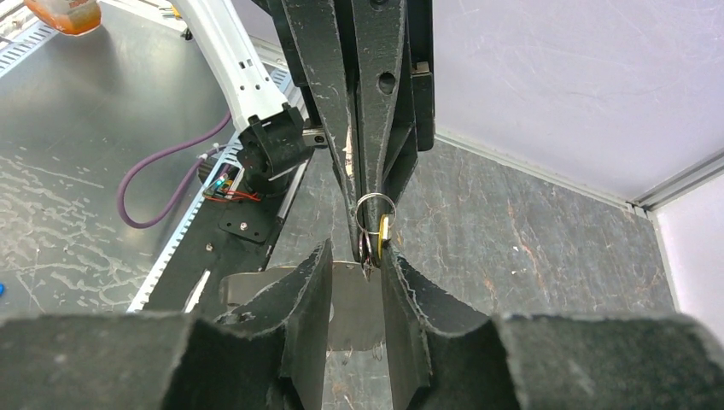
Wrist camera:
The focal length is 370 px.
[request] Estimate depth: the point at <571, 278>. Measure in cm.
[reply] 63.1cm
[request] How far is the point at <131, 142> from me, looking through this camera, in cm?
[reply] 54.5cm
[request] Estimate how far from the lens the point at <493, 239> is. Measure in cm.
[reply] 62.9cm
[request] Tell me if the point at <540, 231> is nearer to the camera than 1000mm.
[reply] yes
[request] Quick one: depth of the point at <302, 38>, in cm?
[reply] 15.7cm
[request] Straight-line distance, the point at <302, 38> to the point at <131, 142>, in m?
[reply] 0.500m
